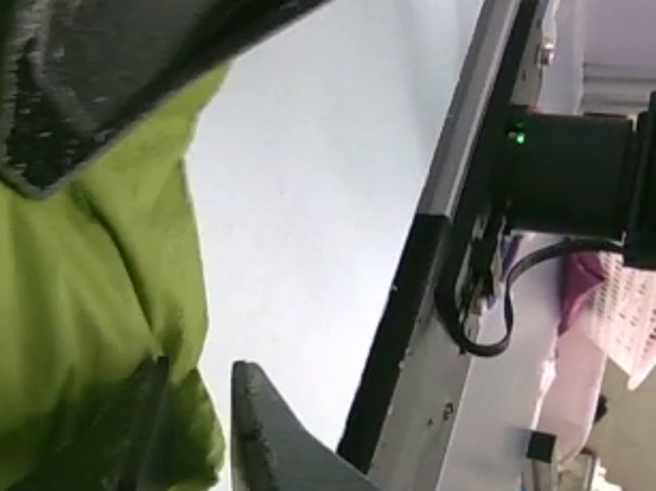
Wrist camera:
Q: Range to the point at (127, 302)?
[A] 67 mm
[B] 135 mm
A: B
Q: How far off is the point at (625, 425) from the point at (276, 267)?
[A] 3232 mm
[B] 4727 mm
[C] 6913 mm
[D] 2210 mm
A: B
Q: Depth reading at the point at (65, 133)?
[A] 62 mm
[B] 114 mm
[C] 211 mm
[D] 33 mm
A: B
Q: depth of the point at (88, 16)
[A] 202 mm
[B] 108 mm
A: B
